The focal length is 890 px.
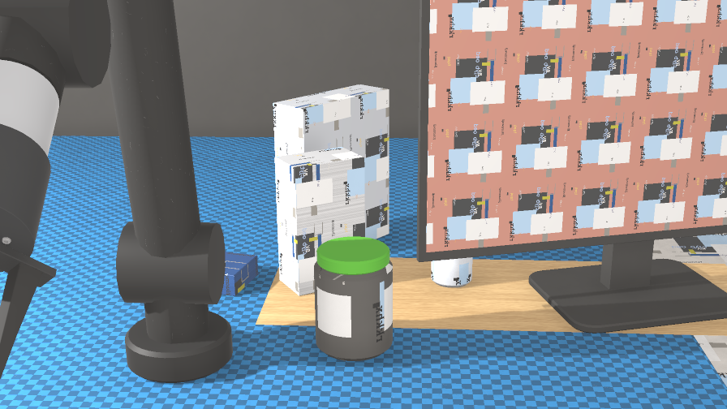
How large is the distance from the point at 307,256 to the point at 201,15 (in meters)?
0.880

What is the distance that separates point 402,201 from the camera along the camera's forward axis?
4.862 ft

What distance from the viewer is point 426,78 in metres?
0.965

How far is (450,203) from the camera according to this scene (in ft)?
3.338

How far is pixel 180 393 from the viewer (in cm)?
90.5

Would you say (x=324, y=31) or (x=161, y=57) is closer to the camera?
(x=161, y=57)

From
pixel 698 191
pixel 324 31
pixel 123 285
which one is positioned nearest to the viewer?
pixel 123 285

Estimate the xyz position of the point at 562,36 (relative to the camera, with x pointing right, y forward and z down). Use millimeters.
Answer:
(219, 985, -185)

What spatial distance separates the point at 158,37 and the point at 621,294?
25.15 inches

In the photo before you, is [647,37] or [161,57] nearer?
[161,57]

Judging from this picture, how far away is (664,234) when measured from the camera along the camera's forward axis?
1.096m

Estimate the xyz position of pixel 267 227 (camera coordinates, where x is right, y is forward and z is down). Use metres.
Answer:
(-0.147, 1.367, 0.035)

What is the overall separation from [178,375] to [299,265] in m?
0.246

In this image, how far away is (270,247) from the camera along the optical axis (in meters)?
1.286

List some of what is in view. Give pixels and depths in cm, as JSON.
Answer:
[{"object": "box", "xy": [316, 208], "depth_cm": 110.3}, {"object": "jar", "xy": [353, 298], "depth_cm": 93.5}]

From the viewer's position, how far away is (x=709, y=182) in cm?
108.6

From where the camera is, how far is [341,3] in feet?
5.914

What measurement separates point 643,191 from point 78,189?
0.966 meters
